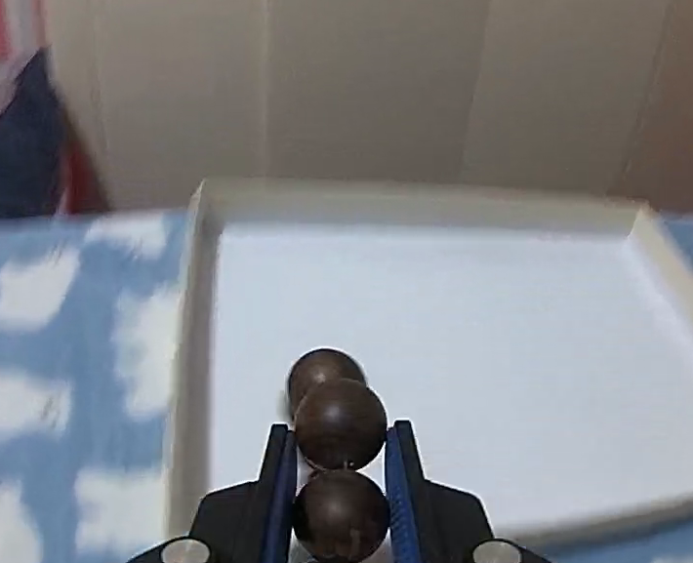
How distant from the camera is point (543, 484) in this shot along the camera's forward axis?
27.4 centimetres

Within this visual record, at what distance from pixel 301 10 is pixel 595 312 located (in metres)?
0.791

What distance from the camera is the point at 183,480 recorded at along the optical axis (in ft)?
0.753

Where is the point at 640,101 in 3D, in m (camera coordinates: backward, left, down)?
(-1.166, -0.642, -0.394)

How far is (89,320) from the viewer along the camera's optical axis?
31.9cm

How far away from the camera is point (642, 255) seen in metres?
0.421

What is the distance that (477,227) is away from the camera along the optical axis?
1.367 ft

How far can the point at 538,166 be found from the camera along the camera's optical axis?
124.9 centimetres

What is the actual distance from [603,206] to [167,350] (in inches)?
12.53

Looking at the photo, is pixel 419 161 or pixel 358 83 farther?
pixel 419 161

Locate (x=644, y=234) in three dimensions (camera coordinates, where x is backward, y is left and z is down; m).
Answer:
(-0.419, -0.227, -0.037)

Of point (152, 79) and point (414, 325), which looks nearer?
point (414, 325)

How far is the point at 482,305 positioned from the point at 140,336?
204mm

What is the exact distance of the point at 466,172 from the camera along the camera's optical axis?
1233mm

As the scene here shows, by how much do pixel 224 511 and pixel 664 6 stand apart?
51.23 inches

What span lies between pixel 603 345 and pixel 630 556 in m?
0.142

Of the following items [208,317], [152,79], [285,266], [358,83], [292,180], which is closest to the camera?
[208,317]

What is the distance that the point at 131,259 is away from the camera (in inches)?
14.23

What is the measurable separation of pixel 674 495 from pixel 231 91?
3.145 feet

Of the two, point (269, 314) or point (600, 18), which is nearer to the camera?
point (269, 314)

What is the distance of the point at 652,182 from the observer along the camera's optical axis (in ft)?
4.346

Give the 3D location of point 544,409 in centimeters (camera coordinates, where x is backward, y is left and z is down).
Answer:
(-31.0, -10.7, 6.9)

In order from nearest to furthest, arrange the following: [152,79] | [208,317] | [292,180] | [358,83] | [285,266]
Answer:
1. [208,317]
2. [285,266]
3. [152,79]
4. [358,83]
5. [292,180]
